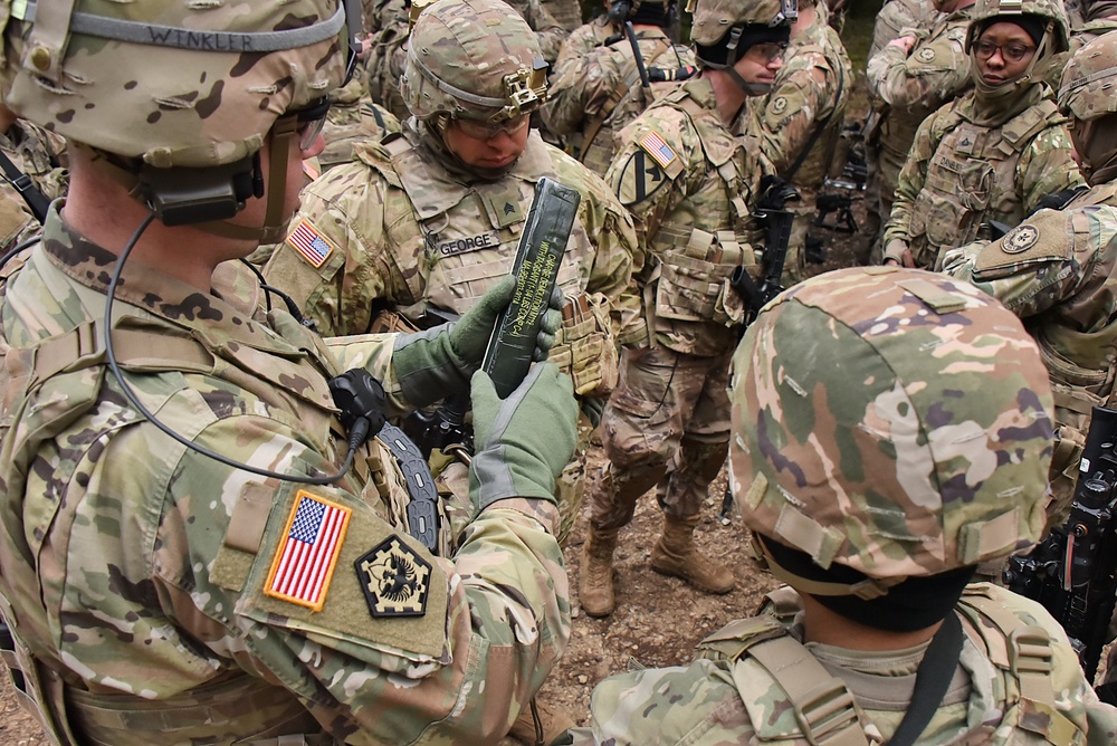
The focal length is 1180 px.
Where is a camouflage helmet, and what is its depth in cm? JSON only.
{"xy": [890, 423], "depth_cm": 97.0}
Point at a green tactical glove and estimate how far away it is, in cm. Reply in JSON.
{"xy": [461, 347], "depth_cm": 135.8}
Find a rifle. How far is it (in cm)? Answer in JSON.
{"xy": [771, 266], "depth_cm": 215.4}
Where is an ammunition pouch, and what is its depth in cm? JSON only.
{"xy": [588, 345], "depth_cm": 169.6}
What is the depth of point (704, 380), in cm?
216.1
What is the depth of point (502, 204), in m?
1.672
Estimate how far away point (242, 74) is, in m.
0.999
